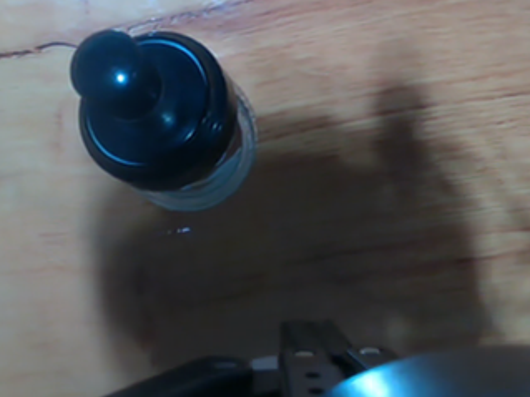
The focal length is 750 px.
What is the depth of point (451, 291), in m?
0.441
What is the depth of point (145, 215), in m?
0.425
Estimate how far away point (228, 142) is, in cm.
30.3
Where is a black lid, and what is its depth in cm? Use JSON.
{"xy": [152, 87], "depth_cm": 27.4}
